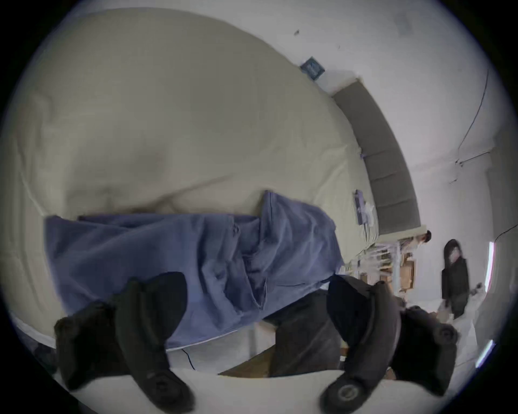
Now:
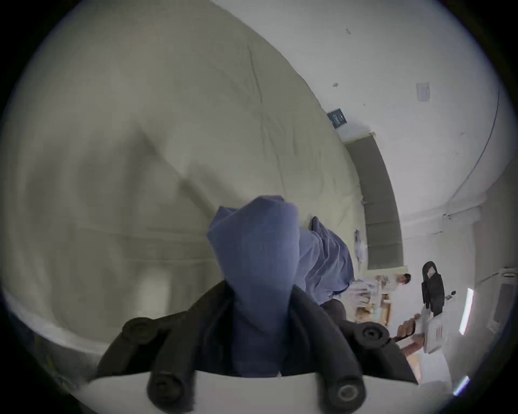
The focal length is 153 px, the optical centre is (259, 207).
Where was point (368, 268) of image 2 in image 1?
[380, 232]
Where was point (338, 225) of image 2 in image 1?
[318, 191]
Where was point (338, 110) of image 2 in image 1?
[311, 59]
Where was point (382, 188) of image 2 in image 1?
[381, 136]
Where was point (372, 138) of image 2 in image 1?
[359, 83]
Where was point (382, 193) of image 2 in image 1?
[383, 142]
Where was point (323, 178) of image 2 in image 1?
[274, 129]
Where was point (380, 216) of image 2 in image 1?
[384, 169]
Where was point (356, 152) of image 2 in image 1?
[343, 101]
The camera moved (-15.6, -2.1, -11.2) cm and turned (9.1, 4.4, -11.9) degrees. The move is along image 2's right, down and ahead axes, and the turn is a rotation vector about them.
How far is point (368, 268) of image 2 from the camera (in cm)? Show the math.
Same point in image 1: (380, 232)
Lens distortion: too large to triangulate
Estimated depth ≈ 83.6 cm
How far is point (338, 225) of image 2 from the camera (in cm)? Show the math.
Same point in image 1: (318, 191)
Lens distortion: too large to triangulate
Estimated depth ≈ 48.3 cm
